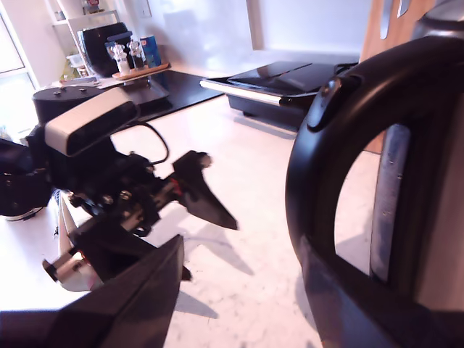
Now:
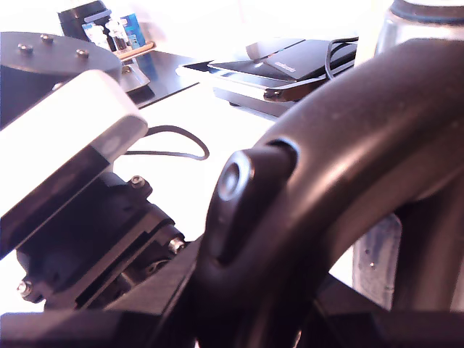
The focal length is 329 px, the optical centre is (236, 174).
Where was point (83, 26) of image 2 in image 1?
[106, 44]
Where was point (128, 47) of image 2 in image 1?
[145, 66]
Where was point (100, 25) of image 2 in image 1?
[121, 44]
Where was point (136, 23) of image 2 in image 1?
[155, 45]
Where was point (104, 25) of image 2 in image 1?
[126, 44]
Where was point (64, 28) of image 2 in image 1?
[87, 45]
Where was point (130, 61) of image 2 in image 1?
[146, 78]
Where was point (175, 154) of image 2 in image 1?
hidden
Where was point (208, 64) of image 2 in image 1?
[227, 79]
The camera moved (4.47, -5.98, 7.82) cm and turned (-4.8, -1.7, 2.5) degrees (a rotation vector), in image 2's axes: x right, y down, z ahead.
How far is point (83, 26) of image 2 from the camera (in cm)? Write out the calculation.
Match in image 1: (106, 44)
Lens distortion: small
Without the rotation = (106, 44) rotated by (4.8, 1.7, -2.5) degrees = (106, 19)
Shift in x = 106 - 83 = 23 px
Pixels from centre = 106 - 236 = -130 px
Depth = (focal length * move right - pixels from centre * move ahead) / shift = (329 * 4.47 - (-130) * 7.82) / 23 = (1470.63 - (-1016.6)) / 23 = 2487.23 / 23 = 108.1 cm
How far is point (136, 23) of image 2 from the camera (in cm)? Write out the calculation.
Match in image 1: (155, 45)
Lens distortion: small
Without the rotation = (155, 45) rotated by (4.8, 1.7, -2.5) degrees = (156, 17)
Shift in x = 156 - 136 = 20 px
Pixels from centre = 156 - 236 = -80 px
Depth = (focal length * move right - pixels from centre * move ahead) / shift = (329 * 4.47 - (-80) * 7.82) / 20 = (1470.63 - (-625.6)) / 20 = 2096.23 / 20 = 104.8 cm
